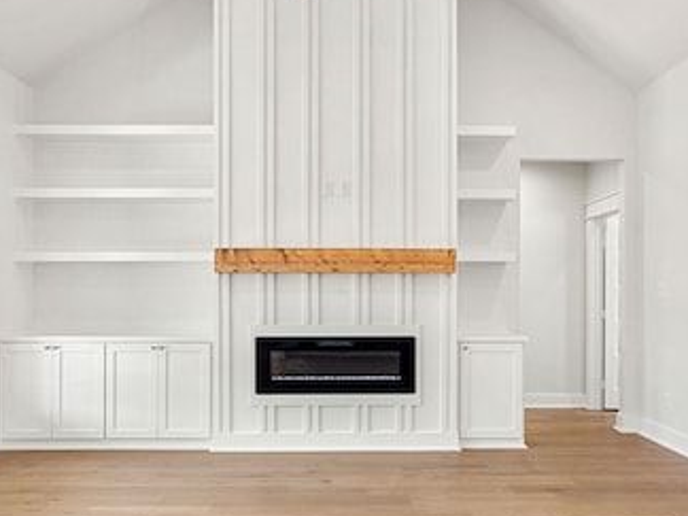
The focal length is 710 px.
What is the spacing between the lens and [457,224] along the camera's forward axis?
571cm

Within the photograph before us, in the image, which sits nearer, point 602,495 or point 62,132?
point 602,495

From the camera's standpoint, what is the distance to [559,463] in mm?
4715

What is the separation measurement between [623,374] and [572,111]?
225 centimetres

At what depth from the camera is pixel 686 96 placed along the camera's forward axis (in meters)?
5.10

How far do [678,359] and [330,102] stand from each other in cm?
317

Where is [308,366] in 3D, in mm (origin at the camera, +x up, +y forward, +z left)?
(-779, 5062, 247)

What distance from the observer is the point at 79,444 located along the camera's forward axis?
5.19m

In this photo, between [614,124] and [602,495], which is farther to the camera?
[614,124]

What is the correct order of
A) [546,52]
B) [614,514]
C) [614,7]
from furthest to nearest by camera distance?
1. [546,52]
2. [614,7]
3. [614,514]

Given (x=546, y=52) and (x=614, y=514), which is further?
(x=546, y=52)

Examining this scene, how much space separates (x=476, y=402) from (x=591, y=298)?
2440mm

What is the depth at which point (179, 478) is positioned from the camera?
4.34 meters

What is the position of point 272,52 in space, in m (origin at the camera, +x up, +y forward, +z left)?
(1.48, 5.20, 0.51)

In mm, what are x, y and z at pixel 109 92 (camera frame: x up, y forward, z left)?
(1338, 5856, 1901)

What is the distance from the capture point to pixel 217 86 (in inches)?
204

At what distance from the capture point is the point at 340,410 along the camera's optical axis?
512 cm

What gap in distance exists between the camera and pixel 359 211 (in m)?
5.15

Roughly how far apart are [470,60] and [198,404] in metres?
3.53

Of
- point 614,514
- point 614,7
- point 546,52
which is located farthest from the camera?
point 546,52

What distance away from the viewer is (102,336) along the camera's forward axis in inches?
209

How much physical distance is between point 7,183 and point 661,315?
511 centimetres

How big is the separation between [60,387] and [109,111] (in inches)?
88.3
